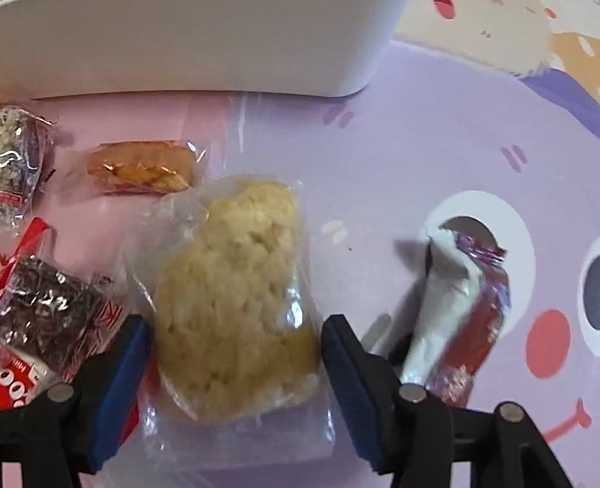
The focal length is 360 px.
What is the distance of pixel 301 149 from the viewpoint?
151mm

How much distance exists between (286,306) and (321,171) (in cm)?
6.4

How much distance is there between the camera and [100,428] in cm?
6.4

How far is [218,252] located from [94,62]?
0.320 feet

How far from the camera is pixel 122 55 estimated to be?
11.5 centimetres

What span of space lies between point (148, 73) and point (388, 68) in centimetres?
11.2

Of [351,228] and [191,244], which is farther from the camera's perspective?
[351,228]

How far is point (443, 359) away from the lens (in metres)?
0.119

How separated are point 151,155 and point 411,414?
0.422 feet

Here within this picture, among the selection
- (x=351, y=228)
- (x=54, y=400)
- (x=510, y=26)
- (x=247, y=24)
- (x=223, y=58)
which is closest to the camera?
(x=54, y=400)

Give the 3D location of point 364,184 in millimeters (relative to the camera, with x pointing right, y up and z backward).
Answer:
(28, 24, -150)

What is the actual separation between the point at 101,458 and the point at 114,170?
11.1 cm

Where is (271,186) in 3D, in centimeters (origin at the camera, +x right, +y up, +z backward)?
(-0.9, 1.9, -12.1)

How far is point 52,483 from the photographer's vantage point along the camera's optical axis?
43mm

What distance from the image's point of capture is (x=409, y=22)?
0.165 meters

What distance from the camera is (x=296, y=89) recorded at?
0.144m

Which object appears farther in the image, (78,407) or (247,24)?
(247,24)

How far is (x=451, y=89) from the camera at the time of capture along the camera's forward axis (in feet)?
0.522

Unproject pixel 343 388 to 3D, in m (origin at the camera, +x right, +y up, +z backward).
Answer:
(0.014, -0.041, -0.098)

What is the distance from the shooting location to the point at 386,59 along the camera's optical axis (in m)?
0.160

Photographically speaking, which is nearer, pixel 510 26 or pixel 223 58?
pixel 223 58

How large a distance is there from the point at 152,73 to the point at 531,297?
197mm

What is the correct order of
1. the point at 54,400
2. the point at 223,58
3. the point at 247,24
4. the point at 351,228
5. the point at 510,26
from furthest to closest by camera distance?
the point at 510,26 → the point at 351,228 → the point at 223,58 → the point at 247,24 → the point at 54,400
